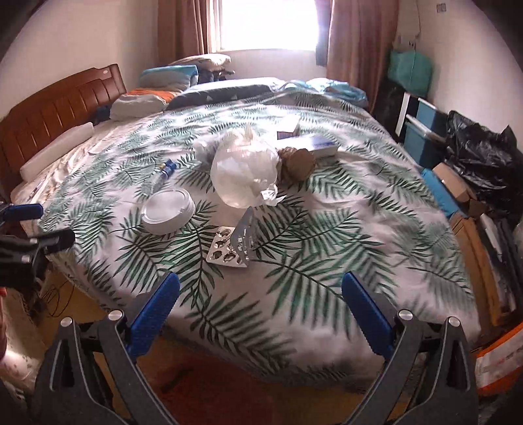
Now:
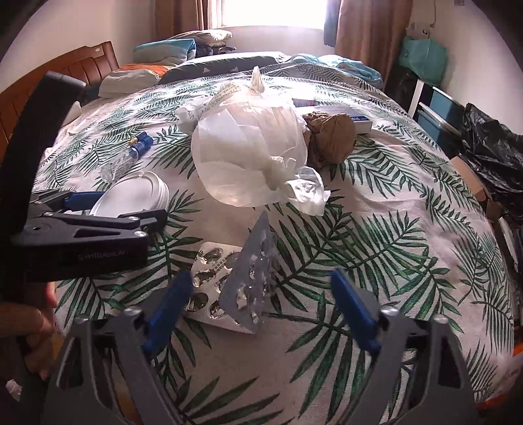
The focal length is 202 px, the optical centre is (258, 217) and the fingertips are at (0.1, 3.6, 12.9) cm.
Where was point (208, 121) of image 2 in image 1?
[220, 162]
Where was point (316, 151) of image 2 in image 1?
[288, 173]
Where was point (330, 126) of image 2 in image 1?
[295, 157]
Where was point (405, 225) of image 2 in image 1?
[346, 215]
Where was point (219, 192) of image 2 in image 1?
[228, 200]
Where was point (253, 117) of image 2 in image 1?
[245, 158]
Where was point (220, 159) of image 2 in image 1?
[228, 182]
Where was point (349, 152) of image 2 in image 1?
[311, 172]
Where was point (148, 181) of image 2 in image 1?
[181, 194]
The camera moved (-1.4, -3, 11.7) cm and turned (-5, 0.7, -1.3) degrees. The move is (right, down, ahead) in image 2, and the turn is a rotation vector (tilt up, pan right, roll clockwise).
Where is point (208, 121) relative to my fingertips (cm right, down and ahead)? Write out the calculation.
In image 1: (220, 162)
Lens distortion: too large to triangulate
Depth by eye ~ 12.5 cm
Right of the camera ~ -3.4 cm
Down from the camera ~ -6.6 cm
Offset = (right, down, depth) - fingertips = (-3.4, -6.6, 12.5) - (0.1, 3.6, 12.9) = (-3.5, -10.2, -0.4) cm
Between the fingers? no
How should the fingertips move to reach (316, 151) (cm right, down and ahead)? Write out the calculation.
In image 1: (288, 173)
Lens distortion: too large to triangulate
Depth by eye ~ 18.6 cm
Right of the camera ~ 5.8 cm
Down from the camera ~ -6.5 cm
Offset = (right, down, depth) - fingertips = (5.8, -6.5, 18.6) - (0.1, 3.6, 12.9) = (5.7, -10.1, 5.7) cm
Between the fingers? no
